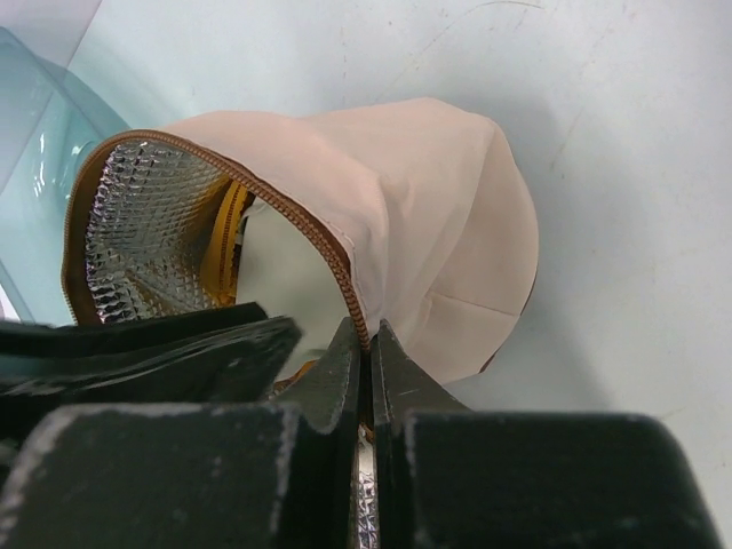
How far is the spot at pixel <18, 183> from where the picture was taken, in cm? 53.9 cm
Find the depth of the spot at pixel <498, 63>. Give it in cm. 25.4 cm
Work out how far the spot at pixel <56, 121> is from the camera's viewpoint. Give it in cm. 48.8 cm
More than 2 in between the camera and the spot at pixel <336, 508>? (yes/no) yes
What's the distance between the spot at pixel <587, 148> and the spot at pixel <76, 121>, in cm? 50.5 cm
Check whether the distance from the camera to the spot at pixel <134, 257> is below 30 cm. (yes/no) yes
